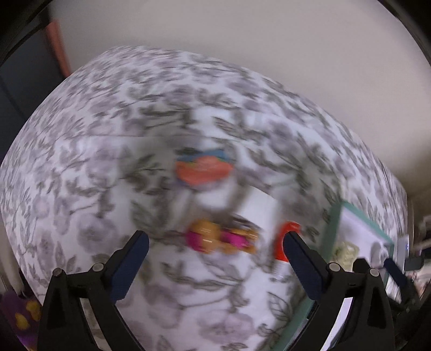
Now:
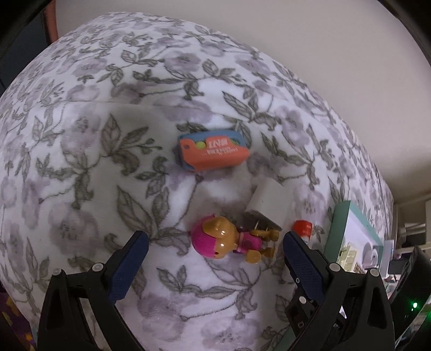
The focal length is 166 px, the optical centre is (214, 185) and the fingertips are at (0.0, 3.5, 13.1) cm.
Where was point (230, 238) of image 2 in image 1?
[213, 237]
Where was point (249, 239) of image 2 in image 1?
[230, 237]
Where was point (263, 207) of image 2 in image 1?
[246, 211]
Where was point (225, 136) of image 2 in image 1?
[213, 155]
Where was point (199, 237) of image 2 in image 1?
[192, 237]
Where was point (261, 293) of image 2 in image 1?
[253, 289]
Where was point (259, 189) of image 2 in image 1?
[242, 197]
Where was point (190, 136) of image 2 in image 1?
[184, 159]
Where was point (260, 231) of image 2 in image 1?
[240, 231]
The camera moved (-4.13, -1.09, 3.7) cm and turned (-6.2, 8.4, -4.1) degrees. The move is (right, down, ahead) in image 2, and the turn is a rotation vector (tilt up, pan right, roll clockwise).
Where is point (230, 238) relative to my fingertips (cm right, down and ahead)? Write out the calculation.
Same point in image 1: (213, 237)
Lens distortion: small
Without the rotation = (213, 237) rotated by (6.2, -8.4, 4.1) degrees = (186, 217)
Parallax in x = 186 − 230 = -44 px
Pixels from centre = 186 − 214 = -28 px
Depth = (focal length × move right − pixels from centre × move ahead) / parallax = (166 × (-4.13) − (-28) × 3.7) / (-44) = (-685.58 − (-103.6)) / (-44) = -581.98 / (-44) = 13.2 cm
Right of the camera ≈ 1.3 cm
Down from the camera ≈ 4.4 cm
From the fingertips = (right, down, depth) − fingertips = (1.3, 4.4, 13.2) − (0.0, 3.5, 13.1) = (1.3, 0.9, 0.1) cm
Is that point where the fingertips would close? yes
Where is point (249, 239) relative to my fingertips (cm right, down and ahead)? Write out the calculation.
Same point in image 1: (230, 237)
Lens distortion: small
Without the rotation = (230, 237) rotated by (6.2, -8.4, 4.1) degrees = (202, 218)
Parallax in x = 202 − 249 = -47 px
Pixels from centre = 202 − 214 = -12 px
Depth = (focal length × move right − pixels from centre × move ahead) / parallax = (166 × (-4.13) − (-12) × 3.7) / (-47) = (-685.58 − (-44.4)) / (-47) = -641.18 / (-47) = 13.6 cm
Right of the camera ≈ 3.0 cm
Down from the camera ≈ 4.7 cm
From the fingertips = (right, down, depth) − fingertips = (3.0, 4.7, 13.6) − (0.0, 3.5, 13.1) = (3.0, 1.2, 0.5) cm
Is that point where the fingertips would close? maybe
